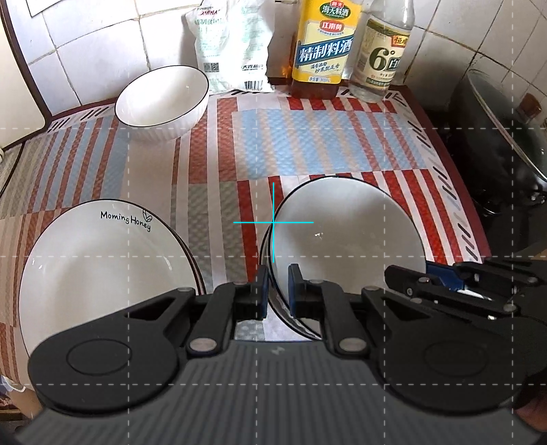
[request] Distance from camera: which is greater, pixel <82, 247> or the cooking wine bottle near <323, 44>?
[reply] the cooking wine bottle near <323, 44>
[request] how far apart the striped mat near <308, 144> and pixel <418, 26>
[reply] approximately 297 millimetres
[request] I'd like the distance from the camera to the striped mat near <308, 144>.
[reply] approximately 310 millimetres
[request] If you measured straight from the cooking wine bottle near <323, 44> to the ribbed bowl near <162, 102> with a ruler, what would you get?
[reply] approximately 219 millimetres
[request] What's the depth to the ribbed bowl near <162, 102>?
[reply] approximately 292 millimetres
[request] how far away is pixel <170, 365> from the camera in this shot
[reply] approximately 51 millimetres
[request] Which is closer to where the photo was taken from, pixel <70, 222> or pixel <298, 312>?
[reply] pixel <298, 312>
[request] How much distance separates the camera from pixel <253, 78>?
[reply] approximately 314 millimetres
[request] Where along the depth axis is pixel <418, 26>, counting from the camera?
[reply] approximately 294 millimetres
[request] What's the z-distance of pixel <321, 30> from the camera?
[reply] approximately 249 millimetres
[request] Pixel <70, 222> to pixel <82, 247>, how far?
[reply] approximately 28 millimetres
